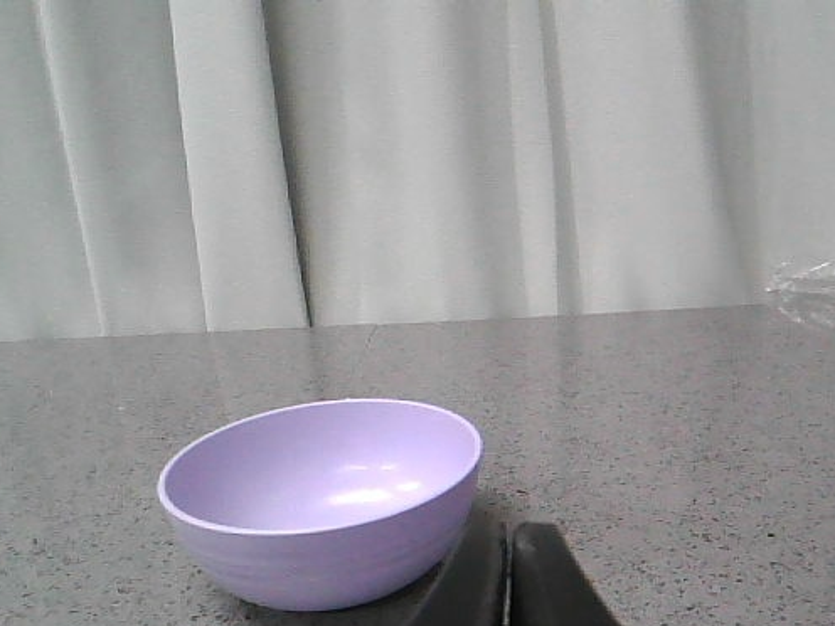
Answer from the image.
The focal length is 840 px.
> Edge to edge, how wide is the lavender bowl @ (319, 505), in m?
About 0.114 m, judging by the image.
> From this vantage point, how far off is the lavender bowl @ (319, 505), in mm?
402 mm, roughly.
